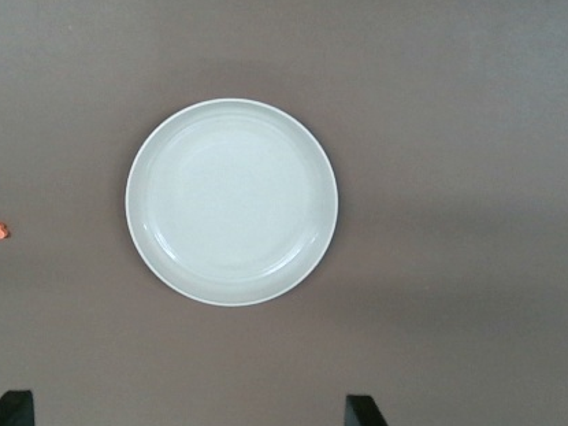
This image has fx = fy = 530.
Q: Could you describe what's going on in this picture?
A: A pale, round, empty plate sits on a plain brownish-grey surface, seen from above. A small orange object peeks in at the left edge, and two dark gripper tips show along the bottom.
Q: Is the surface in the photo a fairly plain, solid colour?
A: Yes, it's plain.
Q: Find the depth of the spot at [138, 84]. Use mm.
A: 485 mm
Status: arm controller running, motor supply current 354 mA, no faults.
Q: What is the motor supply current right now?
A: 354 mA
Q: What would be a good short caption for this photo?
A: Empty plate on a brownish-grey surface
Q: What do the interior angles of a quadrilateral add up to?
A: The interior angles of a quadrilateral add up to 360 degrees.
